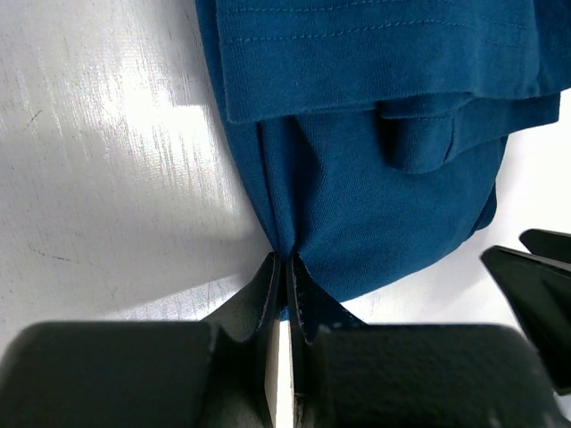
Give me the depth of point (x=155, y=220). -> Maybe 11.6 centimeters.
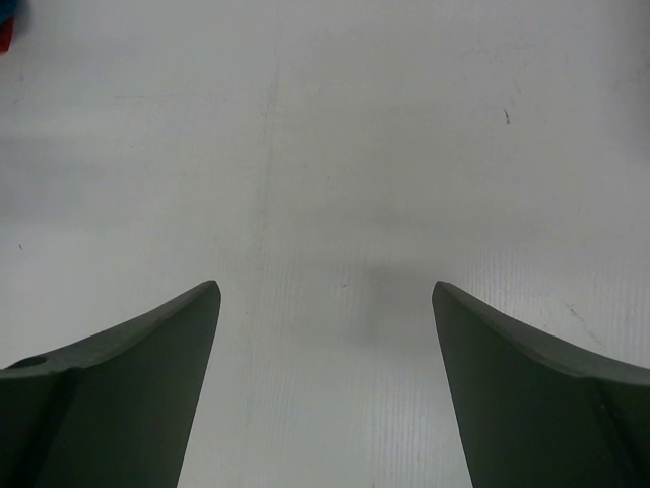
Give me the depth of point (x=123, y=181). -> Maybe 43.0 centimeters.
